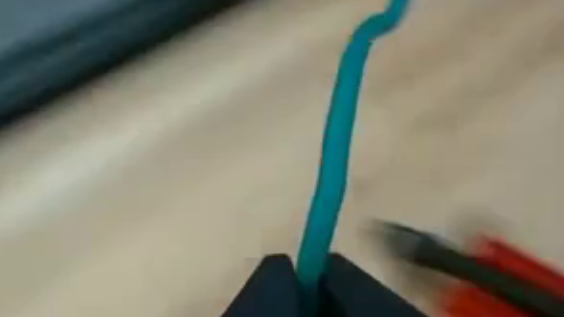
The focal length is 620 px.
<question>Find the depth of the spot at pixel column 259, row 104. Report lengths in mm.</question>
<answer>Roughly 339 millimetres.</answer>
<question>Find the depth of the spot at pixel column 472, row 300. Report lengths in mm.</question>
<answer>Roughly 246 millimetres.</answer>
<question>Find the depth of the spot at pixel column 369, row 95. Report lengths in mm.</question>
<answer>Roughly 347 millimetres.</answer>
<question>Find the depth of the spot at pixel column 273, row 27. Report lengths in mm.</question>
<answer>Roughly 385 millimetres.</answer>
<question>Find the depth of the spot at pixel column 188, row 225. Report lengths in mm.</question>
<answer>Roughly 282 millimetres.</answer>
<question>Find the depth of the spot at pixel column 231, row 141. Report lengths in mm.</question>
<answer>Roughly 319 millimetres.</answer>
